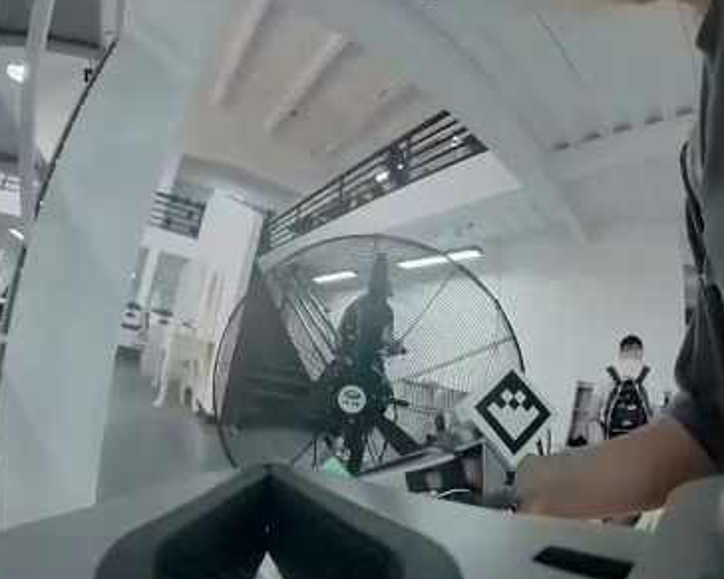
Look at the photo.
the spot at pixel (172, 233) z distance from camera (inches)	172
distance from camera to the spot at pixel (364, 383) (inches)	27
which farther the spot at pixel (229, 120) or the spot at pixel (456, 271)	spot at pixel (229, 120)
